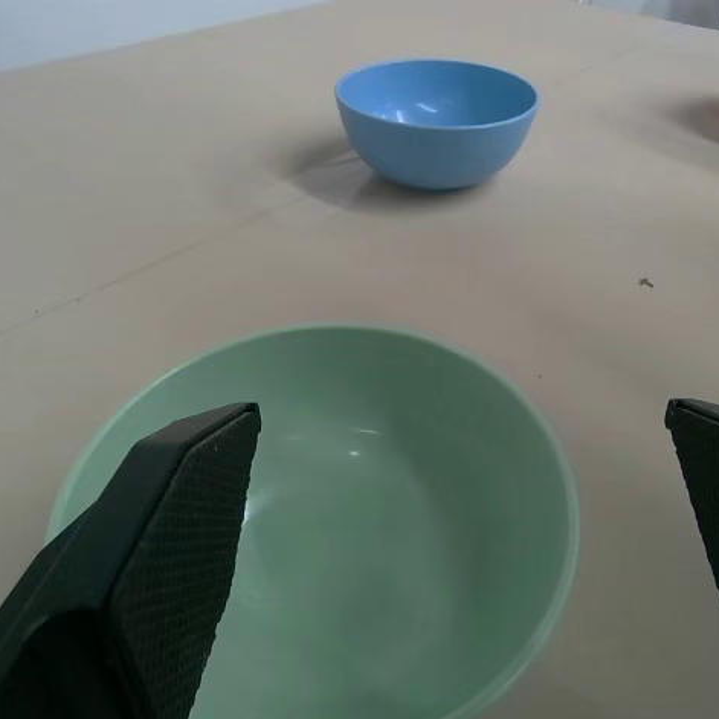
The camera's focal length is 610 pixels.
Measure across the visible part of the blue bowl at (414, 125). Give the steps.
Real span ~ 11.1 cm
Opposite edges: (344, 125), (528, 125)
Span in pixels = 528 - 344 = 184 px
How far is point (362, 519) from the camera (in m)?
0.210
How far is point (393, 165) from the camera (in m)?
0.365
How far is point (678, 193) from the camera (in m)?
0.406
